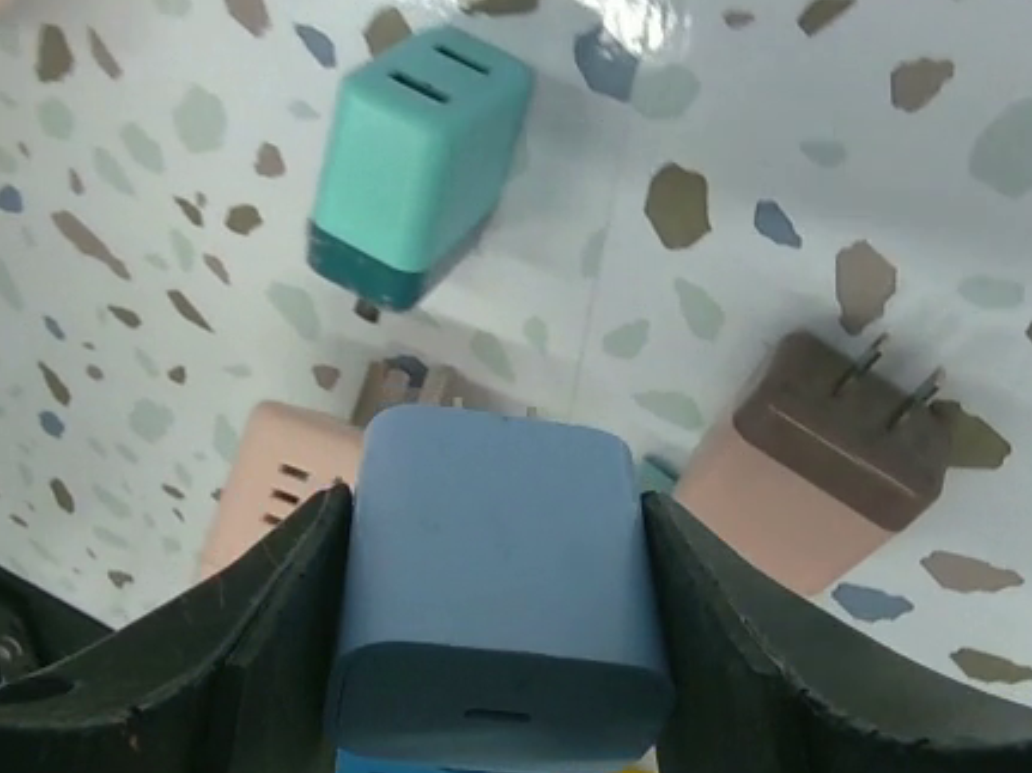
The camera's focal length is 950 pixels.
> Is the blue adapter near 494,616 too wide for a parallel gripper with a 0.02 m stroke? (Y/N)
Y
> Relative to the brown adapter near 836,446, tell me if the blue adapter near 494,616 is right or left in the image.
Left
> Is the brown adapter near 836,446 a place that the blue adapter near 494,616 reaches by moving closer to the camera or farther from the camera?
Farther
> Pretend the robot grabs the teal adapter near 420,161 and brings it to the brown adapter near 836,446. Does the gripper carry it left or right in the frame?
Right
